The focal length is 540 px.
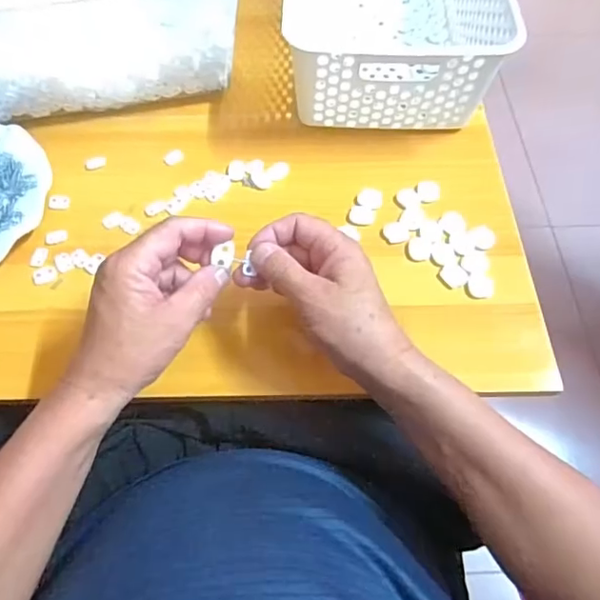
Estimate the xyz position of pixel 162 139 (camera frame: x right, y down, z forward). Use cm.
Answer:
(-14.1, -16.5, 53.8)

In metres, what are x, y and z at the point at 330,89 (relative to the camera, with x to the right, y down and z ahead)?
(0.028, -0.196, 0.489)

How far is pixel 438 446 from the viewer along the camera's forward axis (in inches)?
14.31

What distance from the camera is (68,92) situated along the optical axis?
0.51 metres

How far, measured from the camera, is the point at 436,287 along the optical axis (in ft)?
1.55

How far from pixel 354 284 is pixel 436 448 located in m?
0.12

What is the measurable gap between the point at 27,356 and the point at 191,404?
0.454ft

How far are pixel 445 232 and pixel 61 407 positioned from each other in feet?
1.12

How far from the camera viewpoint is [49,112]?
524 mm

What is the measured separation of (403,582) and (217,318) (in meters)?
0.23

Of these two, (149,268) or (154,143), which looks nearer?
(149,268)

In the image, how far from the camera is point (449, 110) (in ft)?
1.70

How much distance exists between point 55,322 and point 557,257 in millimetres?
950

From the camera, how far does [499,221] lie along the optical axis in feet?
1.62

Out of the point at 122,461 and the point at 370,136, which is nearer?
the point at 122,461

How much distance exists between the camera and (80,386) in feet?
1.07

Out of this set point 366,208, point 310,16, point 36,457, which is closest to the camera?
point 36,457

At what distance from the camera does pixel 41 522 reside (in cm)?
33.2

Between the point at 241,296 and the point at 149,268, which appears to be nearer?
the point at 149,268

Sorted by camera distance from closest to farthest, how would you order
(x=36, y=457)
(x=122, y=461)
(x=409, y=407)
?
1. (x=36, y=457)
2. (x=409, y=407)
3. (x=122, y=461)

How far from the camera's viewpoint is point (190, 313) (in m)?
0.35

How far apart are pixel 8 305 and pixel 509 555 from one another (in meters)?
0.42

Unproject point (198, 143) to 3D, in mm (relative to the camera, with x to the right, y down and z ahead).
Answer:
(-104, -161, 538)
